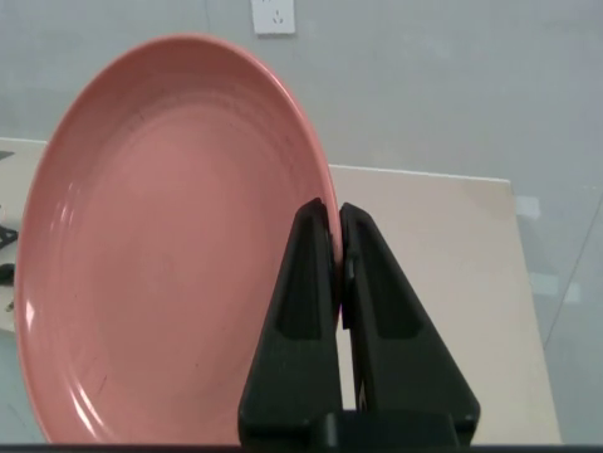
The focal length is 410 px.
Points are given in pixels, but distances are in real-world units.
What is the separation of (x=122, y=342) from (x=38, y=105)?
1103 mm

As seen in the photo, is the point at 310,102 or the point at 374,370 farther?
the point at 310,102

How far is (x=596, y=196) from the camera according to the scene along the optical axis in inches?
28.41

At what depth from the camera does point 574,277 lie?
2.666 feet

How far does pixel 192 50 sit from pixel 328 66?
65.4cm

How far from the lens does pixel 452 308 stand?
49.1 cm

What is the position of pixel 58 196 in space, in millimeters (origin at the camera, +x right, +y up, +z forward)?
(-117, 14, 198)

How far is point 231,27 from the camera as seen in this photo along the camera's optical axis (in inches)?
30.94

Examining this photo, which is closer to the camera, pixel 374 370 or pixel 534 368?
pixel 374 370

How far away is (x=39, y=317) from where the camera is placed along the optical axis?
8.02 inches

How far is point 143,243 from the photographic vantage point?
0.612 ft

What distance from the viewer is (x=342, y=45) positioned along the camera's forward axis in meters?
0.734

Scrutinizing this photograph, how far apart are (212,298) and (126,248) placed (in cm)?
5.6

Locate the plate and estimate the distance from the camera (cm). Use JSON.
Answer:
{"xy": [157, 252], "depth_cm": 18.2}

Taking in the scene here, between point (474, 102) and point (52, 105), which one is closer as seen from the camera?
point (474, 102)

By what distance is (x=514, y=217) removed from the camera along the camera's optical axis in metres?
0.638

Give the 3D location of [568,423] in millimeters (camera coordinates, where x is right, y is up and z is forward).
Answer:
(679, -500, 1028)

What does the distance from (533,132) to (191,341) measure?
72.4cm
